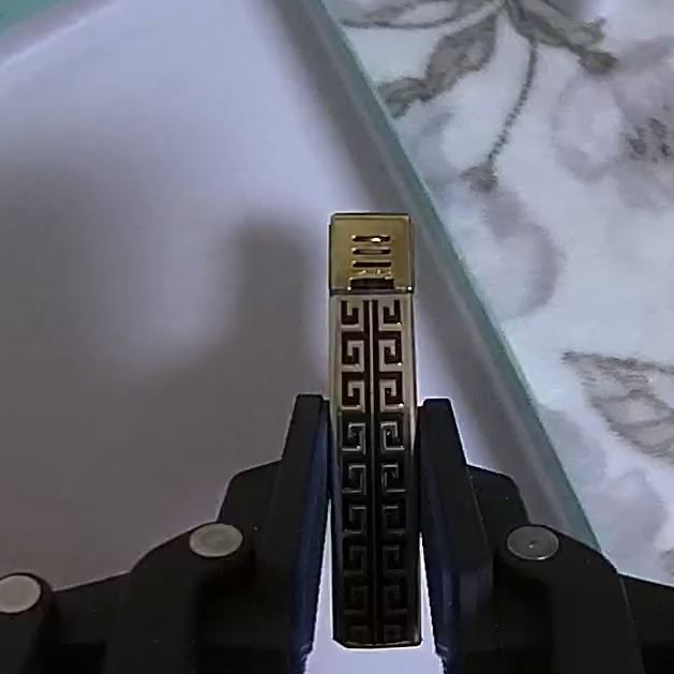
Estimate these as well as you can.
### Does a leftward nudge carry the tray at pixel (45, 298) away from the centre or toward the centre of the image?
away from the centre

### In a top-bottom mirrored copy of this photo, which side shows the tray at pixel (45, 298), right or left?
left

